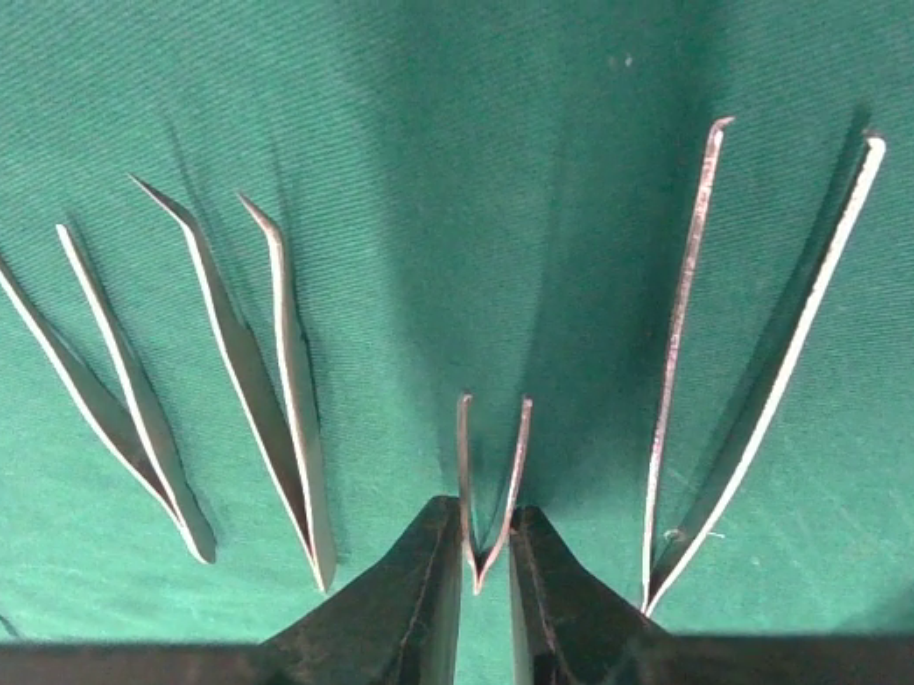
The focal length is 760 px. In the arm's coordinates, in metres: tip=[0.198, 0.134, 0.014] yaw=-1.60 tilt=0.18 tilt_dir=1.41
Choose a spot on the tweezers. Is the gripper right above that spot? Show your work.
Tweezers: at (662, 568)
Spot straight below the gripper: (487, 497)
Gap right in the image ≈ 0.037 m
Gap up in the image ≈ -0.012 m
Image right, in the arm's axes = (cos(yaw), sin(yaw)) = (cos(-1.60), sin(-1.60)) = (-0.029, -1.000)
Image up, in the arm's axes = (-sin(yaw), cos(yaw)) = (1.000, -0.029)
Move = gap right × image right + gap up × image up = 0.037 × (-0.029, -1.000) + (-0.012) × (1.000, -0.029) = (-0.013, -0.037) m
Target = tip + move = (0.198, 0.134) + (-0.013, -0.037) = (0.185, 0.097) m
Distance to move = √((-0.013)² + (-0.037)²) = 0.039 m
Lined up (within 0.02 m)? 0.039 ≥ 0.02, so no
